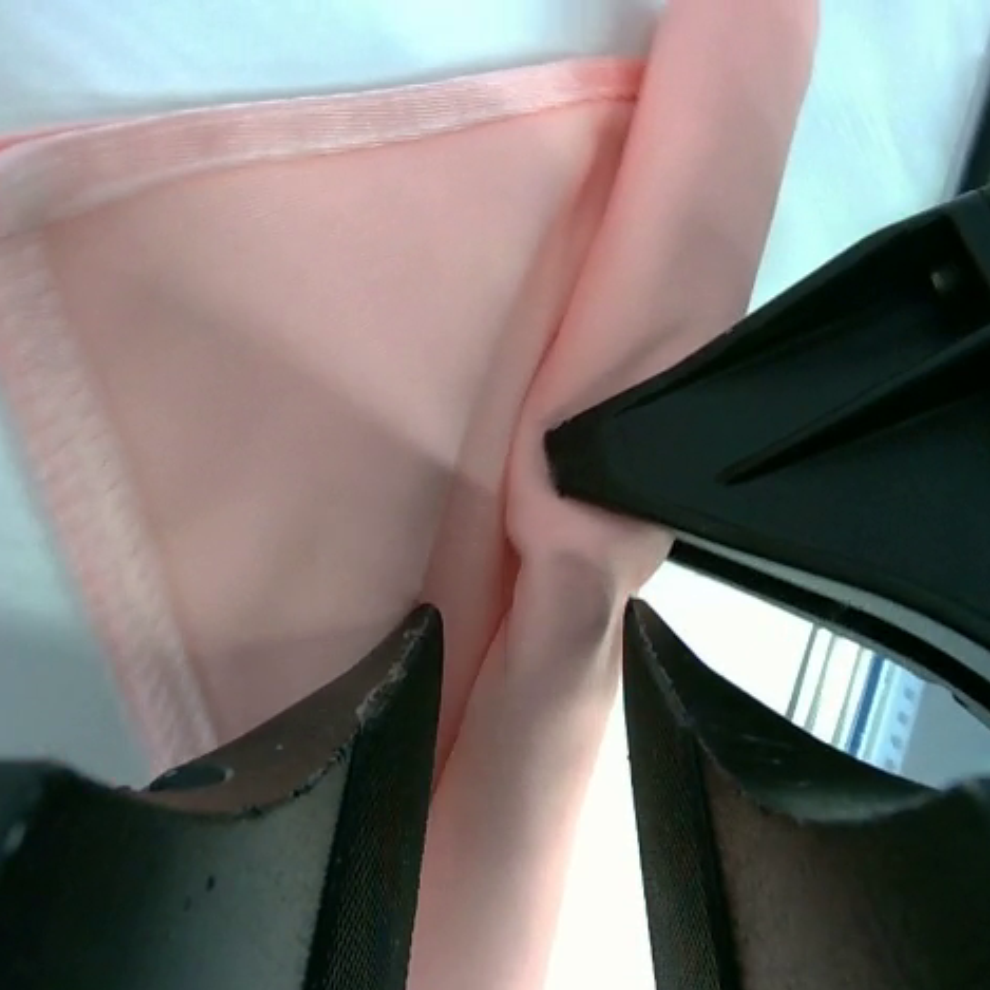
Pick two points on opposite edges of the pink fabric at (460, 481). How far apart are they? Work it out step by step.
True size ≈ 15.6 cm
Endpoints: (381, 91), (552, 928)
Apparent size = √((552 − 381)² + (928 − 91)²) = 854 px
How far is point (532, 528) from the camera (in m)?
0.16
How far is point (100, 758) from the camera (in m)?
0.12
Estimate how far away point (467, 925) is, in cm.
15.3
